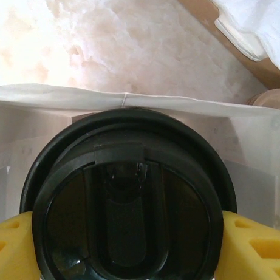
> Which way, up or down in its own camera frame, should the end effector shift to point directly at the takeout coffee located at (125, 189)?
up
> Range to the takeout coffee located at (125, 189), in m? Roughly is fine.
0.08
